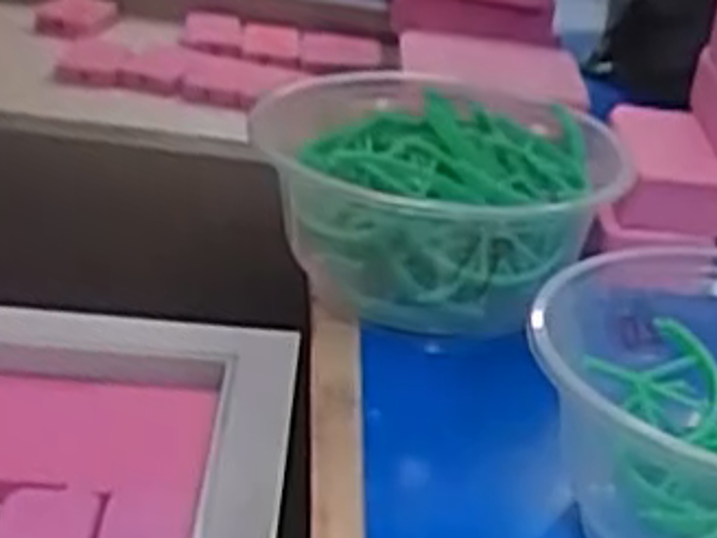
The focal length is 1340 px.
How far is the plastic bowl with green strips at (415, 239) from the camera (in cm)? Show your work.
Opposite edges: (248, 113), (626, 191)
Physical span: about 14.1 cm
Span in pixels = sqrt((626 - 248)^2 + (191 - 113)^2) = 386 px
Depth = focal length * physical span / span in pixels = 1340 * 14.1 / 386 = 48.9 cm
